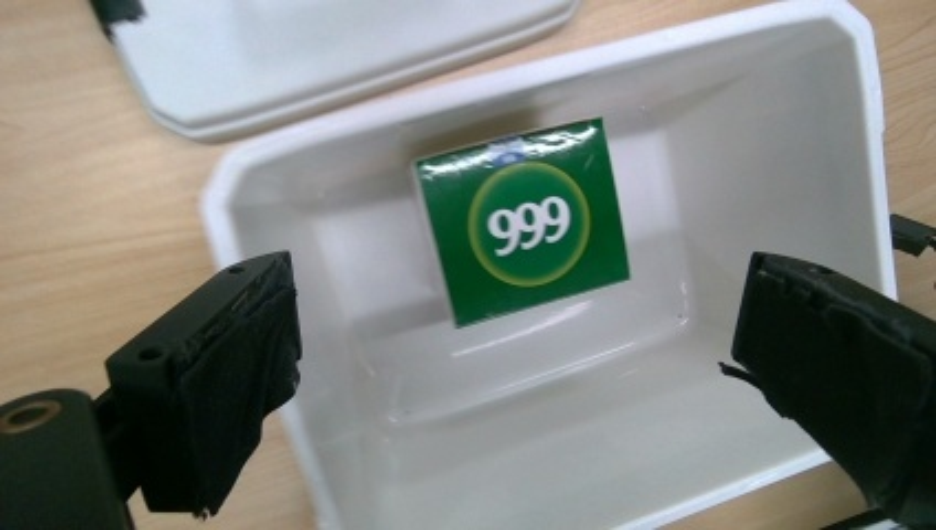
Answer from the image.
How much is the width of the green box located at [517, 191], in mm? I'd put it at 84 millimetres.
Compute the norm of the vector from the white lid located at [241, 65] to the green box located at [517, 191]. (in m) They're about 0.152 metres apart.
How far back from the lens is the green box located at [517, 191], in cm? Its depth is about 20.8 centimetres.
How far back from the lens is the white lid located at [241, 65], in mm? Around 236 millimetres.
